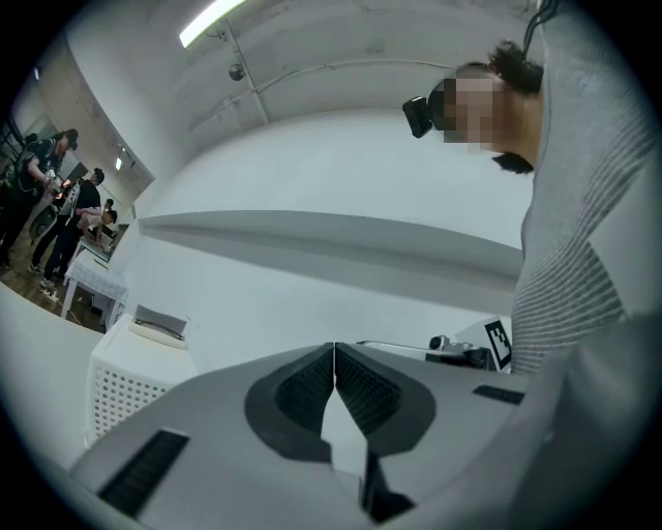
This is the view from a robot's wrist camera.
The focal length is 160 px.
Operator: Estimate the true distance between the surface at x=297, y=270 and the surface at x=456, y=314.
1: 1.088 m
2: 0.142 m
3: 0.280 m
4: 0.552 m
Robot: 4
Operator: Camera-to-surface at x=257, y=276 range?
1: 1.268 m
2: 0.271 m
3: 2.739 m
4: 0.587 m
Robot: 4
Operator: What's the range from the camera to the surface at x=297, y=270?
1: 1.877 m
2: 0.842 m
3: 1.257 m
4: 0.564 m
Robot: 4
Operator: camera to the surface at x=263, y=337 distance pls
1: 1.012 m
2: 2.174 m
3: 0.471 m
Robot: 3
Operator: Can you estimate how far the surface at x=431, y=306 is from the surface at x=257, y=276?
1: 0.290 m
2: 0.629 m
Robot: 2
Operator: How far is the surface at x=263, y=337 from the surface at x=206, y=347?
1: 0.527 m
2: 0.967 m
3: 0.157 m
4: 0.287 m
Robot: 4
